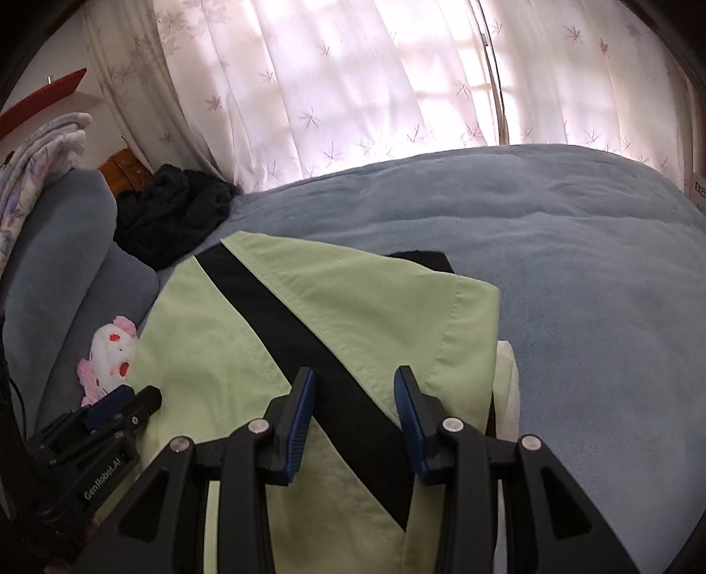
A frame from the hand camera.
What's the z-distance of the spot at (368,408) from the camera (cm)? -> I'd say 11.0 cm.
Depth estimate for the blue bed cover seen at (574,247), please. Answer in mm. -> Around 274 mm.
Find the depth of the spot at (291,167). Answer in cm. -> The camera is 81.8 cm from the spot at (291,167).
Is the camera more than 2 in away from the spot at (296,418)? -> Yes
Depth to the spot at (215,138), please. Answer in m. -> The camera is 0.737 m from the spot at (215,138).
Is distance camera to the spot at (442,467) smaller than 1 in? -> No
